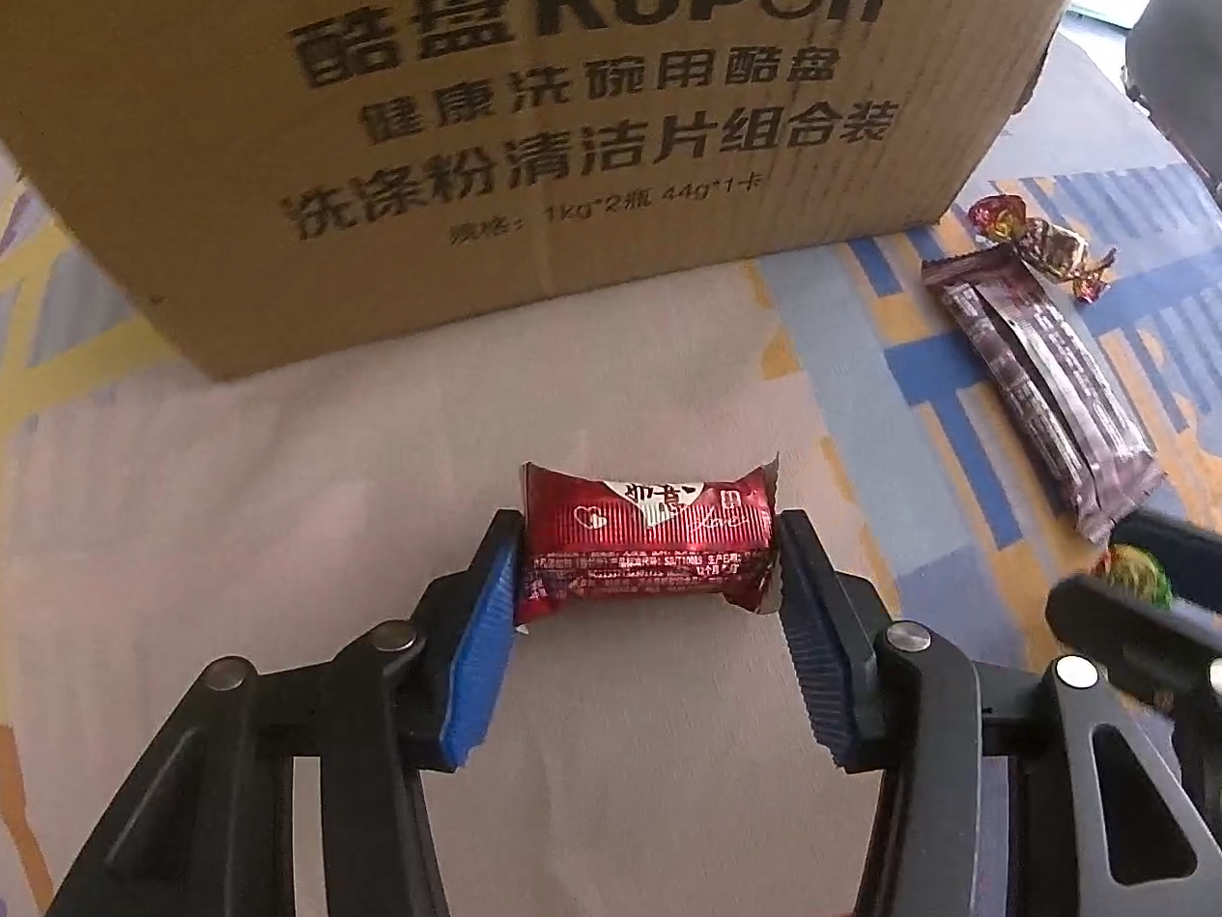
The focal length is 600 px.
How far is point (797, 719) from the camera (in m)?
0.11
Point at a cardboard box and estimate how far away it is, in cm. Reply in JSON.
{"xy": [357, 28], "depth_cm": 7.0}
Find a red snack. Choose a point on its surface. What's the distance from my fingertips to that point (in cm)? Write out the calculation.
Where the fingertips would meet: pixel (647, 529), depth ≈ 13.1 cm
Red snack: pixel (599, 538), depth ≈ 10.3 cm
Forward = object depth − fingertip depth = 10.3 − 13.1 = -2.8 cm
Right of the fingertips ≈ -0.9 cm
Down from the fingertips ≈ -0.5 cm
Total distance = √(forward² + right² + down²) = √((-2.8)² + (-0.9)² + (-0.5)²) = 3.0 cm
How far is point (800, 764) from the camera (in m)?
0.10
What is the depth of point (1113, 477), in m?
0.13
